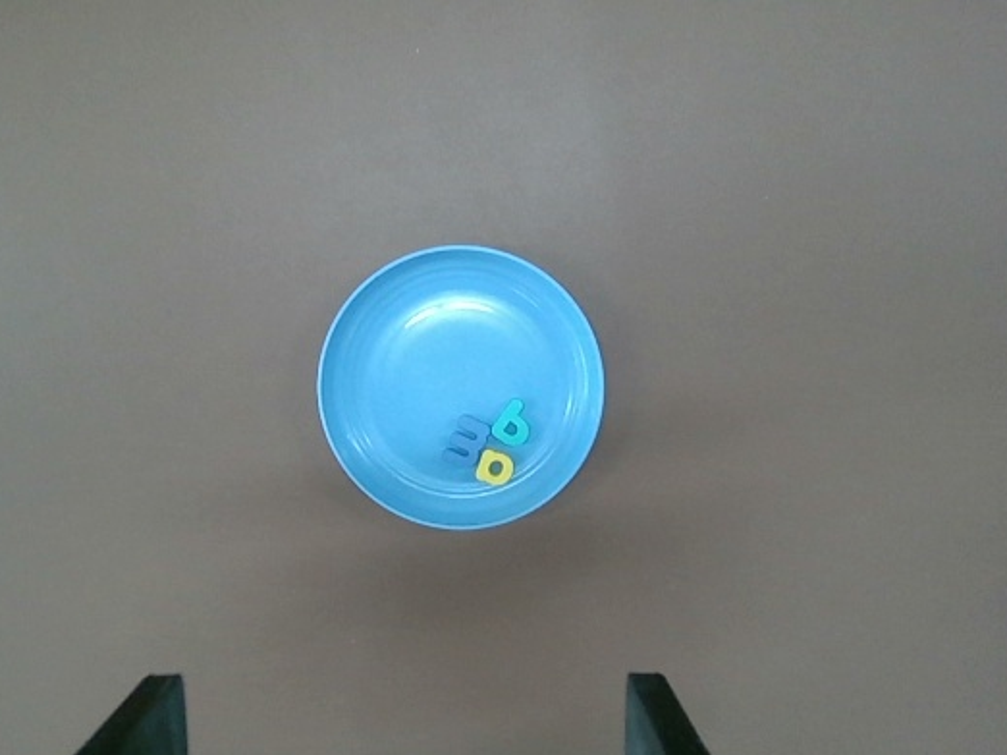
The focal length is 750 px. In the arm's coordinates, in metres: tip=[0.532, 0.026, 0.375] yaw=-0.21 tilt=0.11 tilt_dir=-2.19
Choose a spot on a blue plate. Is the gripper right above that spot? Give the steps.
Blue plate: pixel (460, 379)
Spot straight below the gripper: (464, 396)
Offset right in the image: about -0.003 m
Offset up in the image: about 0.012 m
Image right, in the arm's axes = (cos(yaw), sin(yaw)) = (cos(-0.21), sin(-0.21)) = (0.978, -0.208)
Image up, in the arm's axes = (-sin(yaw), cos(yaw)) = (0.208, 0.978)
Move = offset right * image right + offset up * image up = -0.003 * (0.978, -0.208) + 0.012 * (0.208, 0.978) = (0.000, 0.012) m
Goal = tip + move = (0.532, 0.026) + (0.000, 0.012) = (0.532, 0.038) m
Length of the move = sqrt(0.000^2 + 0.012^2) = 0.012 m
Lined up (within 0.02 m)? 0.012 < 0.02, so yes
